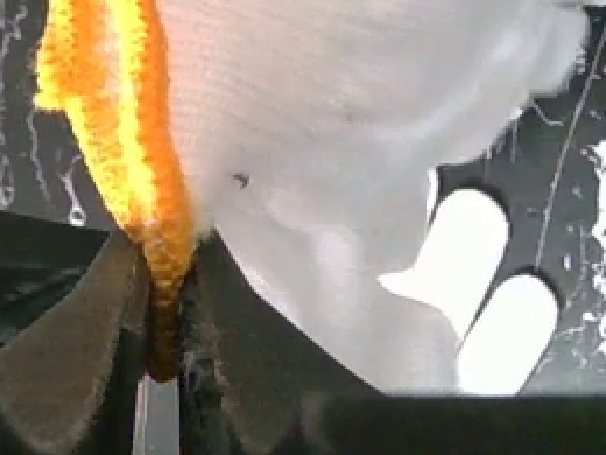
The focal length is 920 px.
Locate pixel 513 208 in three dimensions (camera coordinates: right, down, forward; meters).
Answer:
(0.076, -0.008, 0.348)

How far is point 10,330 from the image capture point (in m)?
0.188

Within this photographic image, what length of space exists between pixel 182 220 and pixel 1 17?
397 millimetres

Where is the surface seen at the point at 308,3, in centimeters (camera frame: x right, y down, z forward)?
(0.1, -3.7, 15.0)

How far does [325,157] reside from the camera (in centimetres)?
16.5

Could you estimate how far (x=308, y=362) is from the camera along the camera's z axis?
0.089 m

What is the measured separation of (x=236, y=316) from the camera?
100 millimetres

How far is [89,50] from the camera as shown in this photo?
0.125m

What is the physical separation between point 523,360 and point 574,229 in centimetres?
5.2

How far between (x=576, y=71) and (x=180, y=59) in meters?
0.233

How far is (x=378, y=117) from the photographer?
0.556ft

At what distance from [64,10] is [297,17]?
4.0 centimetres

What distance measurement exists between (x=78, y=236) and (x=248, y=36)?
0.066 m

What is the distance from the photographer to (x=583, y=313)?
0.341 metres

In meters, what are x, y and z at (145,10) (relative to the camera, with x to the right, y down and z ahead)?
(-0.022, -0.030, 0.123)

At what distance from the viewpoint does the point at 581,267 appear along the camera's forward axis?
339mm

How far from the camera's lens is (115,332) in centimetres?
9.3
